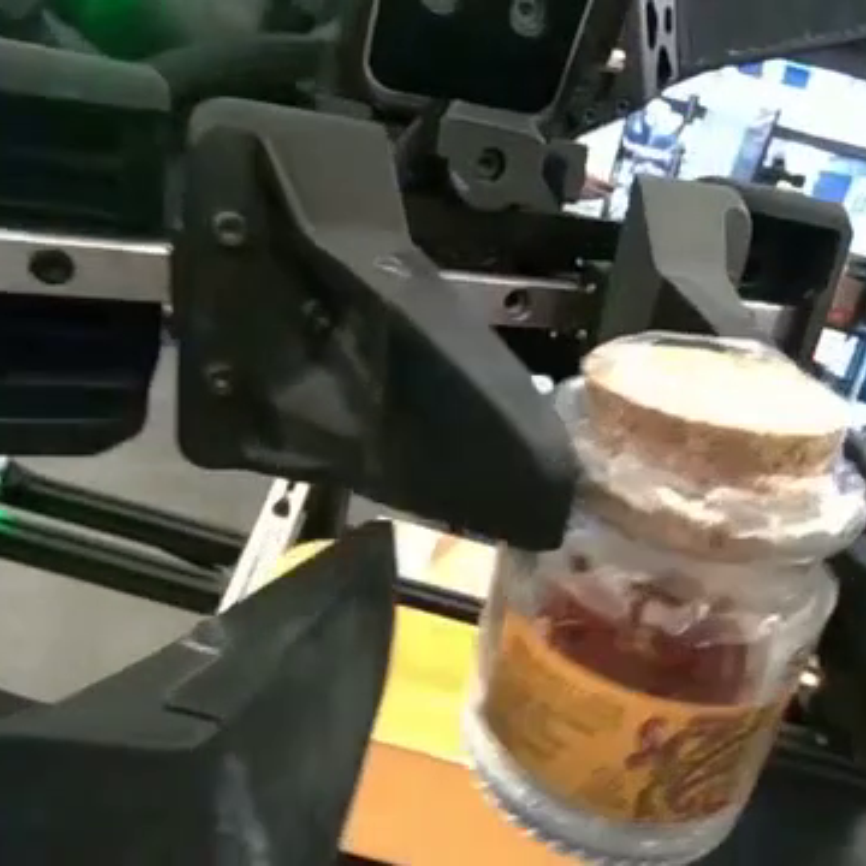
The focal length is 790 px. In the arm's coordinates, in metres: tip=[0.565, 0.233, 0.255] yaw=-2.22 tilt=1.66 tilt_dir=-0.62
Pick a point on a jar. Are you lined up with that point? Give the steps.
Jar: at (679, 600)
Where the gripper would land if it went straight down: (619, 561)
Error right in the image ~ 0.000 m
Error up in the image ~ -0.029 m
Image right, in the arm's axes = (cos(yaw), sin(yaw)) = (cos(-2.22), sin(-2.22)) = (-0.605, -0.797)
Image up, in the arm's axes = (-sin(yaw), cos(yaw)) = (0.797, -0.605)
Move = error right * image right + error up * image up = 0.000 * (-0.605, -0.797) + (-0.029) * (0.797, -0.605) = (-0.023, 0.018) m
Goal = tip + move = (0.565, 0.233) + (-0.023, 0.018) = (0.542, 0.251) m
Distance to move = sqrt((-0.023)**2 + 0.018**2) = 0.029 m
Lined up (within 0.02 m)? 0.029 >= 0.02, so no
